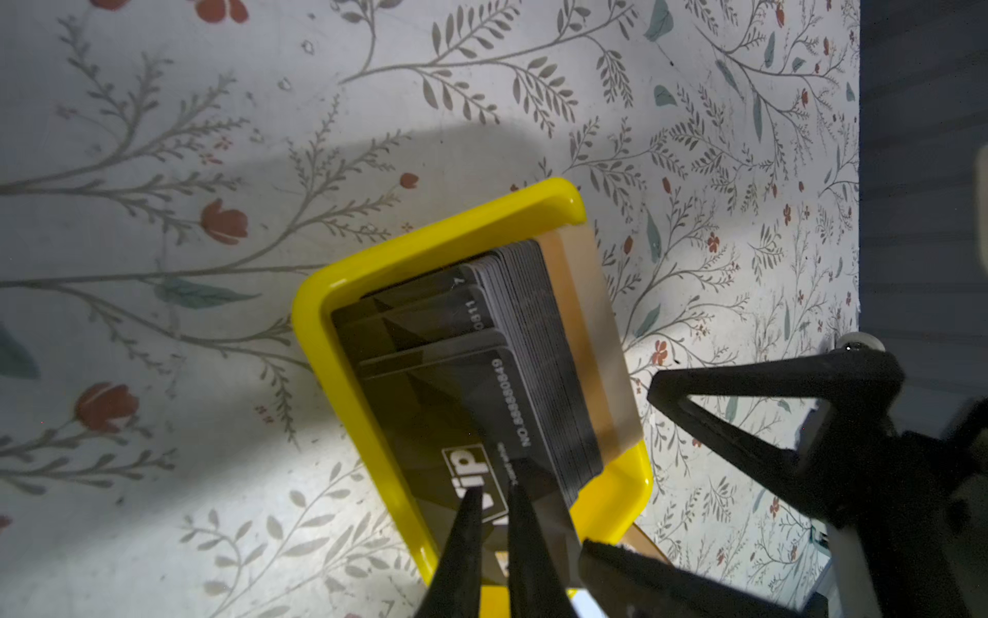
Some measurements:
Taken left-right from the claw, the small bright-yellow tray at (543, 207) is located 0.7 inches right.
